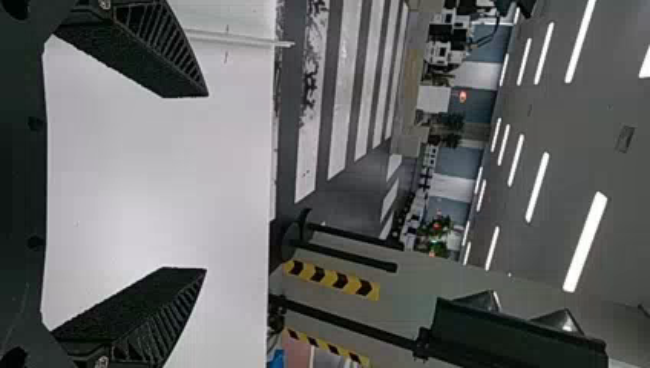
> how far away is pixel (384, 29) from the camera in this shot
4.34 meters
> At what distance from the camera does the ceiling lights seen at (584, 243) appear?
3.58 meters
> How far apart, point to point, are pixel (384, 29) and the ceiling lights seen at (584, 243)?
3.45 meters
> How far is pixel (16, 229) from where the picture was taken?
0.12 meters
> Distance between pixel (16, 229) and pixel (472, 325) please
1.81 meters
